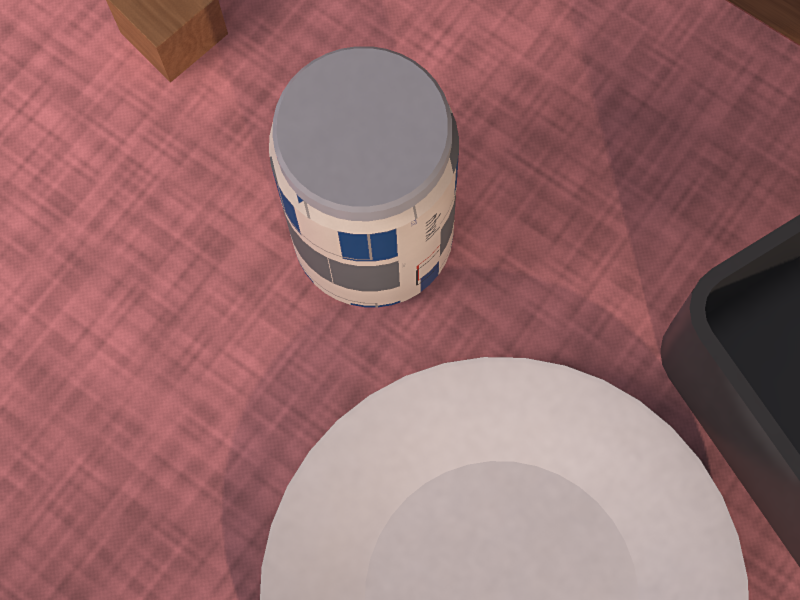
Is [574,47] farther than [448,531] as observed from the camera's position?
Yes

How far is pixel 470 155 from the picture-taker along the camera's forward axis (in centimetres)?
74.3

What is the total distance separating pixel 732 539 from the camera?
2.174 feet

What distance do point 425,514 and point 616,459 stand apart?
99 mm

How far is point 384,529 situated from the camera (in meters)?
0.68

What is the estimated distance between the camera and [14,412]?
0.71 m

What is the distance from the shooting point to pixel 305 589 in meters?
0.67

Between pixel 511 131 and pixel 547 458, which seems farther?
pixel 511 131

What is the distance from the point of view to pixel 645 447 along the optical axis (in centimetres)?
68.0

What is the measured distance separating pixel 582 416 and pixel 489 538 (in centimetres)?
7.6

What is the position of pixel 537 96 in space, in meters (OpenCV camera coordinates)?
(0.075, -0.111, 0.752)

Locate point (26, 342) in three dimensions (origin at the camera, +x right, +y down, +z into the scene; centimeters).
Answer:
(-19.5, 2.2, 71.7)

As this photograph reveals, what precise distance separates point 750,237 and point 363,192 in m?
0.25

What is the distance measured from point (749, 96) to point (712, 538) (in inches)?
9.64

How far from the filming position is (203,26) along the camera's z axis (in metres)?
0.74

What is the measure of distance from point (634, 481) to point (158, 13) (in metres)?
0.34

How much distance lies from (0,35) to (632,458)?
0.42m

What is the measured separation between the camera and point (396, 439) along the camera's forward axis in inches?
27.05

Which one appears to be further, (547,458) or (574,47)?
(574,47)

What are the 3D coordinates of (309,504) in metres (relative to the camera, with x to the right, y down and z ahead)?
(-0.044, 0.100, 0.674)

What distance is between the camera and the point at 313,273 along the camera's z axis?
0.70m
